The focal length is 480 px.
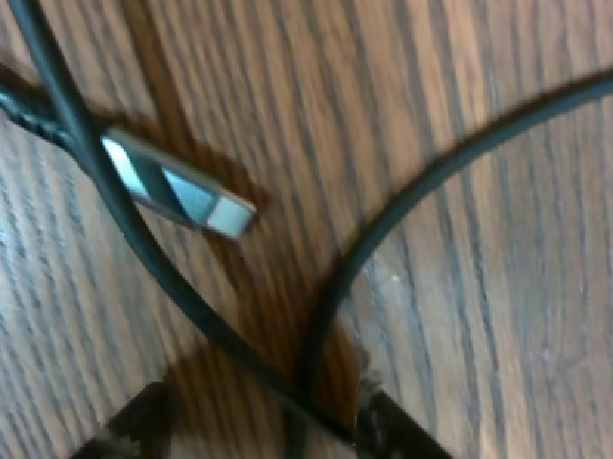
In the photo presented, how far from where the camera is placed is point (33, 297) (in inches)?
3.45

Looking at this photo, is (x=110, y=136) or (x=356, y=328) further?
(x=356, y=328)

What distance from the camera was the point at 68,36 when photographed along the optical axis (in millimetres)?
80

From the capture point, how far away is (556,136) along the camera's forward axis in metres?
0.099

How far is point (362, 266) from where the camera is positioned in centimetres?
9.7

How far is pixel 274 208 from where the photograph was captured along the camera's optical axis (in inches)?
3.62

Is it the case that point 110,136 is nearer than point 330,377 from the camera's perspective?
Yes

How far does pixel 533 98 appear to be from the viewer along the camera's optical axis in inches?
3.79

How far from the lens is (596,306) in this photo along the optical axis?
10.8cm

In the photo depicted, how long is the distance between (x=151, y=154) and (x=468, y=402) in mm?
85

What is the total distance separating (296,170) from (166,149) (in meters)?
0.024

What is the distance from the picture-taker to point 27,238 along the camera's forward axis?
0.085 meters

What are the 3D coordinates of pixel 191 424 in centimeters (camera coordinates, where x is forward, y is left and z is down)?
(9.8, 2.4, 4.1)

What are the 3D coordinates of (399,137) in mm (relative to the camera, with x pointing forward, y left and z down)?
(93, -17, -17)

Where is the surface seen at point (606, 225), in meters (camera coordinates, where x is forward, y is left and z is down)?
(0.105, -0.062, -0.001)

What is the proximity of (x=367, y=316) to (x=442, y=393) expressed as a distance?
2.6cm

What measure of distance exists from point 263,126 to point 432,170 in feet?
0.111

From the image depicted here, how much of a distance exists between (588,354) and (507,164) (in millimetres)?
49

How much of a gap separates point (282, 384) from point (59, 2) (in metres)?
0.081

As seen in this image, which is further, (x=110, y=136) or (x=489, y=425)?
(x=489, y=425)

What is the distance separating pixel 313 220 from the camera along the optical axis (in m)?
0.094
